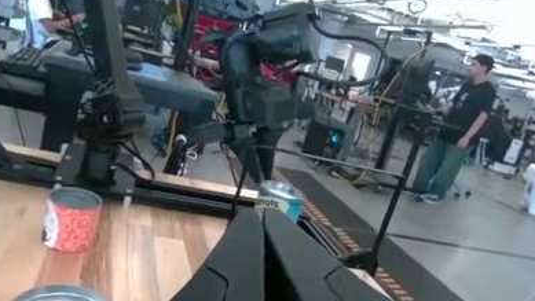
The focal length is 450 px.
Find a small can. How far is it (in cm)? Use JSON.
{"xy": [279, 195], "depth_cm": 64.0}
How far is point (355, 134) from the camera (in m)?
4.62
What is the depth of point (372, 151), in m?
4.61
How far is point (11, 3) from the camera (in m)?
4.33
